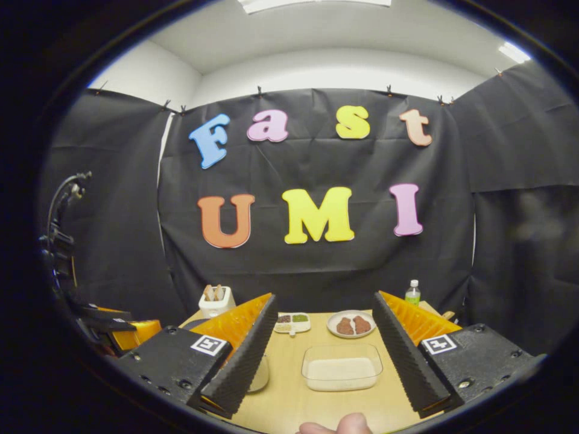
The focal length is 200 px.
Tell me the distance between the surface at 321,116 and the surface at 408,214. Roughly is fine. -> The surface at 408,214 lies at a distance from the surface at 321,116 of about 78 centimetres.
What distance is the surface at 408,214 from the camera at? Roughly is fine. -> The picture puts the surface at 408,214 at a depth of 87 centimetres.
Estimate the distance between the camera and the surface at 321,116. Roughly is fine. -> The camera is separated from the surface at 321,116 by 94 centimetres.
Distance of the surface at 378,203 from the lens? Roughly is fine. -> From the look of it, the surface at 378,203 is 91 centimetres from the camera.
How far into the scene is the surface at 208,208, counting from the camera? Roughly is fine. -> In camera coordinates, the surface at 208,208 has a depth of 96 centimetres.
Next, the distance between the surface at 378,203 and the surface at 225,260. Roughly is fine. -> The distance separating the surface at 378,203 and the surface at 225,260 is roughly 87 centimetres.
